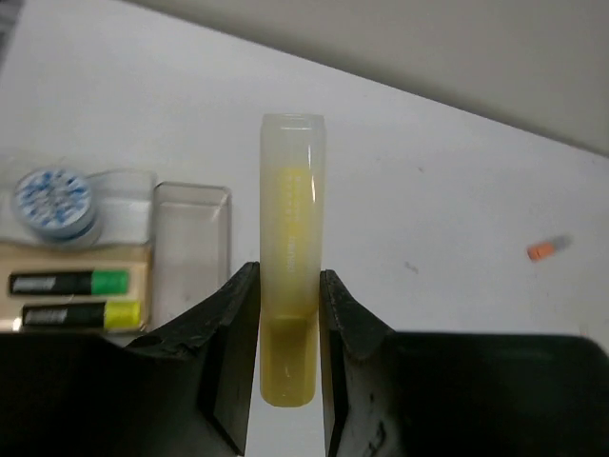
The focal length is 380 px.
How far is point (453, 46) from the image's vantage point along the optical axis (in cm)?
55.0

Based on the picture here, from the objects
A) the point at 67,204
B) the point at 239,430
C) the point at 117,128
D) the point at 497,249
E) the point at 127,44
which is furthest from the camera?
the point at 497,249

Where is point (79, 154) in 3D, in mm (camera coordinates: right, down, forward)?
(-257, -88, 423)

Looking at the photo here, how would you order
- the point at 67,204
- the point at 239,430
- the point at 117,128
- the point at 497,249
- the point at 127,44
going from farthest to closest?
1. the point at 497,249
2. the point at 127,44
3. the point at 117,128
4. the point at 67,204
5. the point at 239,430

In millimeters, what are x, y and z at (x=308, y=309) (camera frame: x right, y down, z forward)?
(2, 28, 137)

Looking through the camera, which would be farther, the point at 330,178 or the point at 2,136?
the point at 330,178

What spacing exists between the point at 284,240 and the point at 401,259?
437mm

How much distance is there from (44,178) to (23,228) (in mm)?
83

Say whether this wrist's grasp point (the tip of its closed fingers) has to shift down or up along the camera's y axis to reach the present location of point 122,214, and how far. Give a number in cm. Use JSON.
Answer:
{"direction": "up", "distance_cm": 3.6}

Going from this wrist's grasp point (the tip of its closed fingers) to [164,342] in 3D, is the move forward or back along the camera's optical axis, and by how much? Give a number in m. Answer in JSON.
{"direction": "back", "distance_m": 0.078}

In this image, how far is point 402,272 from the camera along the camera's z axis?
0.540 m

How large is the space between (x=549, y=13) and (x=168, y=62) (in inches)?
19.97

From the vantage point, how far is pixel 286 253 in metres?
0.137

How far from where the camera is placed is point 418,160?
61.0cm

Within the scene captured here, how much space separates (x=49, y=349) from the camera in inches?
1.33

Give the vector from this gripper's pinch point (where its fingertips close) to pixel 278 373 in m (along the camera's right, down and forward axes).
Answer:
(-0.004, 0.035, -0.013)

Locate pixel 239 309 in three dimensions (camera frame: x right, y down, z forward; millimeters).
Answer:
(-17, 21, 99)

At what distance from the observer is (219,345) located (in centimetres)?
7.9

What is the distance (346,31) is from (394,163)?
205 millimetres

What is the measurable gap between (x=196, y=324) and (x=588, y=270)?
32.61 inches

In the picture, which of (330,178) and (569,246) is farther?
(569,246)

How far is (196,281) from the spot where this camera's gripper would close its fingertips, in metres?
0.311

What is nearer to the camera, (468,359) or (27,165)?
(468,359)

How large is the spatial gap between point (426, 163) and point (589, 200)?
408mm

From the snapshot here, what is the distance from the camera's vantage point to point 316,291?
13.9cm

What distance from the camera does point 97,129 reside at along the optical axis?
17.24 inches

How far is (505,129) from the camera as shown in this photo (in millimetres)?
715
